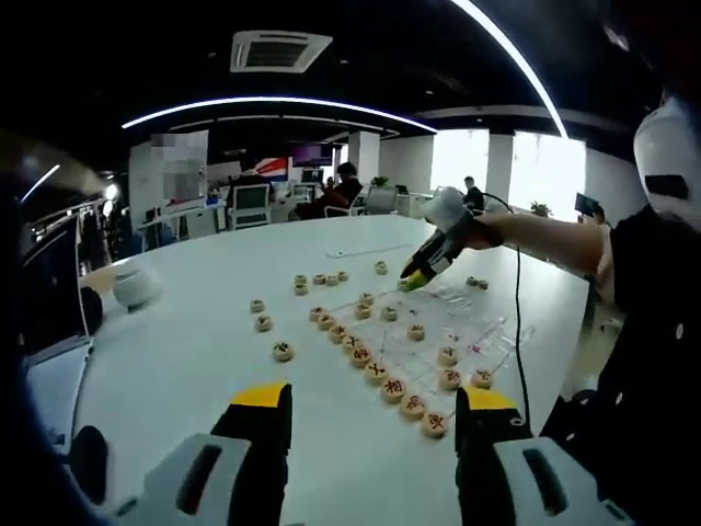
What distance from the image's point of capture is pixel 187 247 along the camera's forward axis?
2.301 feet

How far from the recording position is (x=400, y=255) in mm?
646

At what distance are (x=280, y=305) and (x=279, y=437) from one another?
1.090 feet

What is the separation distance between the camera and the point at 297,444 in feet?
0.538

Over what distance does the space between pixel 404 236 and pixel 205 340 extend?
75.6cm

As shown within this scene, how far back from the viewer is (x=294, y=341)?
0.973 ft

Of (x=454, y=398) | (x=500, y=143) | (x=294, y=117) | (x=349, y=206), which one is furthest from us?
(x=294, y=117)

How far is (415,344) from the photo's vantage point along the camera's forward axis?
0.996 ft

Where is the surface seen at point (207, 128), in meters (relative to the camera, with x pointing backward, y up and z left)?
(-3.291, 3.426, 3.535)

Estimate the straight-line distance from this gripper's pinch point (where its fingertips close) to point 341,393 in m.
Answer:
0.123

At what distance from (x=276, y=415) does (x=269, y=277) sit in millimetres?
444

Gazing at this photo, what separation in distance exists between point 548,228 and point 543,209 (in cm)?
298.7

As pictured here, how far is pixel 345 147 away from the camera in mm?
6111

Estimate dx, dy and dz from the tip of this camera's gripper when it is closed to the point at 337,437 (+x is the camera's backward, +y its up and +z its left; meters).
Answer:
(-0.052, -0.090, 0.024)

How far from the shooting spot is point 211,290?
0.408 m

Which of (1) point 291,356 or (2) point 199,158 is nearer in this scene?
(1) point 291,356

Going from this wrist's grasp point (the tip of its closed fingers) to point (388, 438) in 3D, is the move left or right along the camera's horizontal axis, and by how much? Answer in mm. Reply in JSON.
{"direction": "right", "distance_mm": 22}

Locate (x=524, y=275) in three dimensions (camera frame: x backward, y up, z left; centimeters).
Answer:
(-56.6, 2.4, -46.0)

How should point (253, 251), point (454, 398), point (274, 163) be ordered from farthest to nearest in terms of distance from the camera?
point (274, 163), point (253, 251), point (454, 398)

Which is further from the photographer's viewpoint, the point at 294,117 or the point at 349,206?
the point at 294,117

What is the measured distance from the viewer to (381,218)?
120.9cm

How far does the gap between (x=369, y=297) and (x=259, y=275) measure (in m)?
0.272

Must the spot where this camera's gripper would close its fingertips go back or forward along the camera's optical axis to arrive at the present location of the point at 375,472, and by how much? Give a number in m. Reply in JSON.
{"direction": "forward", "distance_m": 0.020}

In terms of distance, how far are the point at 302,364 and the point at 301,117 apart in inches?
221.25

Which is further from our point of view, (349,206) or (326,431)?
(349,206)

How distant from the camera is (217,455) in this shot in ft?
0.149

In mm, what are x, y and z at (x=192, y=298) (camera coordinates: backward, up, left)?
(-371, -30, 357)
